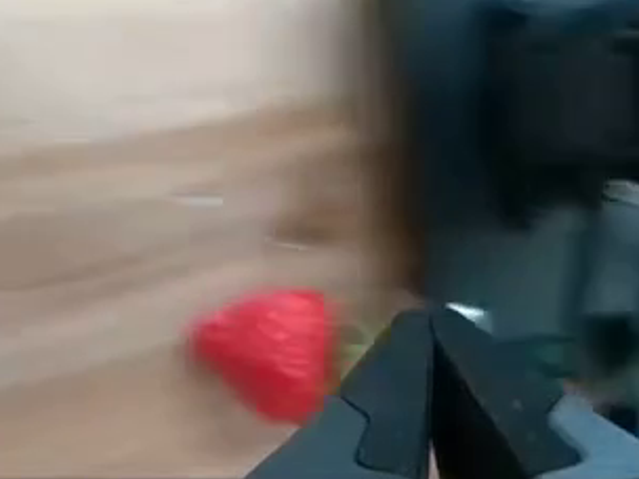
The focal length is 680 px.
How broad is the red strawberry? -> 33 millimetres.
